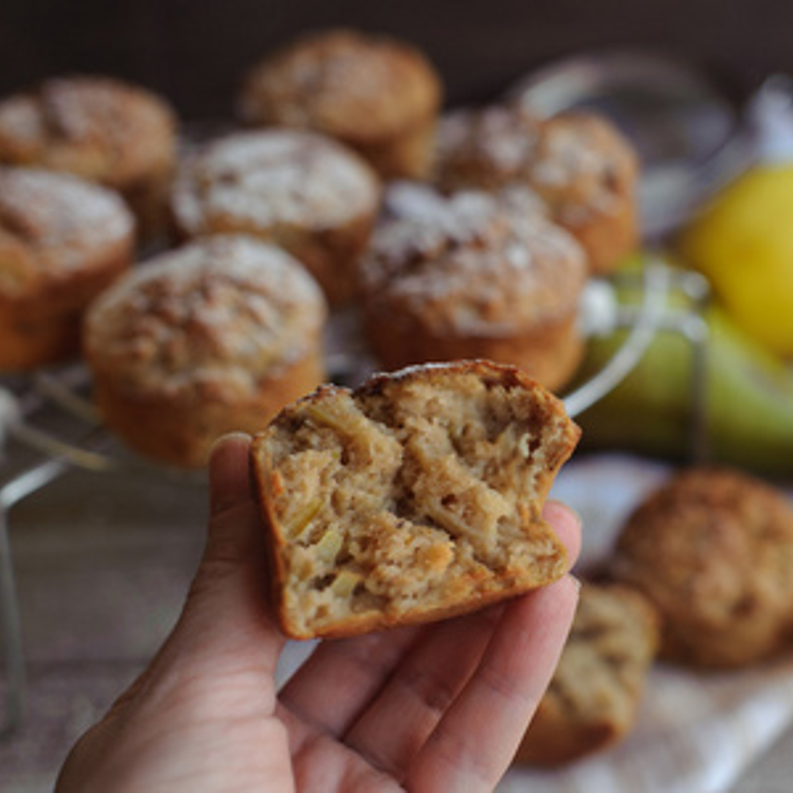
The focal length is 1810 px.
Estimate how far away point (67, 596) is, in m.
0.57
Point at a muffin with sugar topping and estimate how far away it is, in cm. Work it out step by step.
Position in the image: (204, 344)
Endpoints: (99, 411), (310, 278)
Span in the image = sqrt((310 - 99)**2 + (411 - 278)**2) = 249 px
True span ~ 6.3 cm
Distance from the camera = focal length * true span / span in the image = 1810 * 6.3 / 249 = 45.8 cm
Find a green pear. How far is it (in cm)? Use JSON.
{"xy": [730, 408], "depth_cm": 57.8}
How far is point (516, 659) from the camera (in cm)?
38.2
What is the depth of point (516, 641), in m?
0.38
